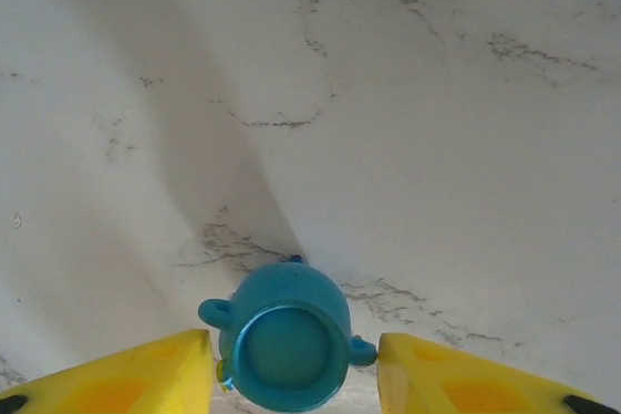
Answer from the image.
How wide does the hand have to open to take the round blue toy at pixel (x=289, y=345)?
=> About 2.9 cm across.
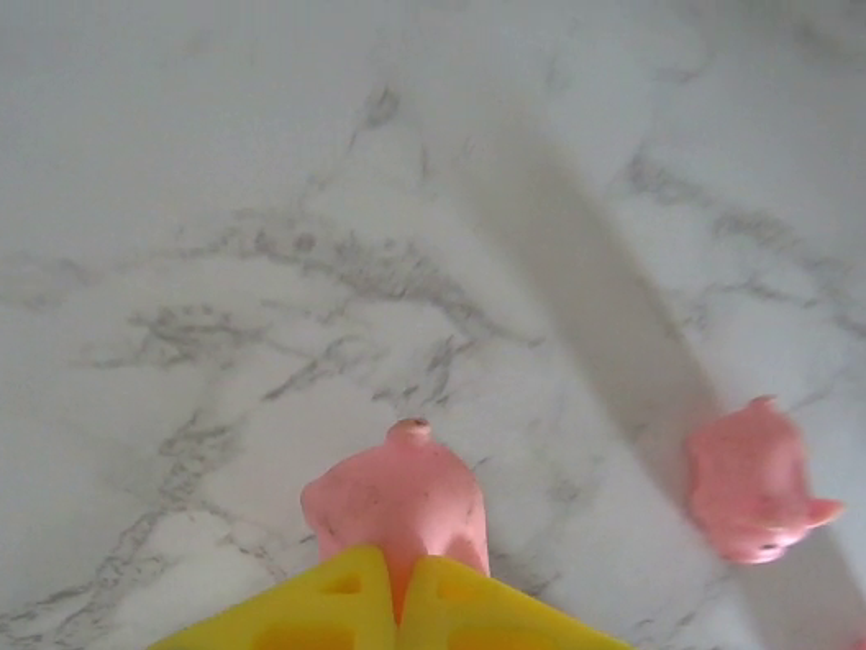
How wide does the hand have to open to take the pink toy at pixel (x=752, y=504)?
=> About 3.5 cm across.
